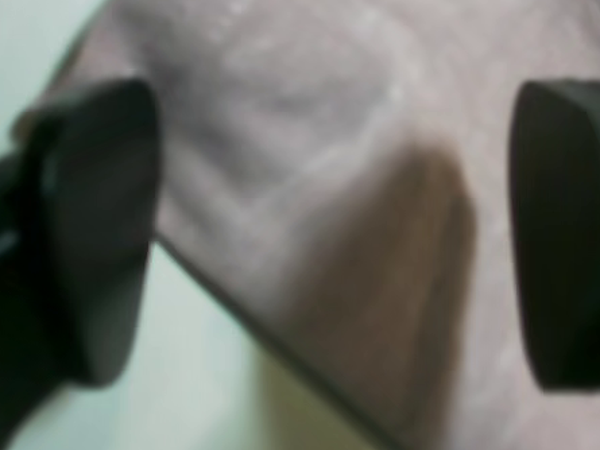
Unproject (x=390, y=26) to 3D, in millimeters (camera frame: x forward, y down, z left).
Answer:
(134, -37, -17)

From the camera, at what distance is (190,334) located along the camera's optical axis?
129 millimetres

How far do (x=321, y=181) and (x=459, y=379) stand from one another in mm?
47

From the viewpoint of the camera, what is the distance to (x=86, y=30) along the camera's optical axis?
119 mm

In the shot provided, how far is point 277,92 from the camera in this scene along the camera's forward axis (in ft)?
0.420

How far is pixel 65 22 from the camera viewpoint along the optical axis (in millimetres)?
117

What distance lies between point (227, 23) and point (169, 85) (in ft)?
0.047

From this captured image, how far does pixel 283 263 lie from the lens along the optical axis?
13.2 cm

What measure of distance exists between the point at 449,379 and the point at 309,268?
0.035 m

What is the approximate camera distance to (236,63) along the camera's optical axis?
125mm

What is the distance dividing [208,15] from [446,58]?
4.7 cm

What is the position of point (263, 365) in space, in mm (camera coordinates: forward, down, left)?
(132, 25, 6)

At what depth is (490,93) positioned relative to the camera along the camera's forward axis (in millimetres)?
141

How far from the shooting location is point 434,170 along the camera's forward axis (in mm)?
139

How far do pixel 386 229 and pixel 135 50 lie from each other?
2.16 inches

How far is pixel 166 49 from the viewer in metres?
0.122

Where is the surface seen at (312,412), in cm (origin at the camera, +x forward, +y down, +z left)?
(13.5, 3.4, -0.2)
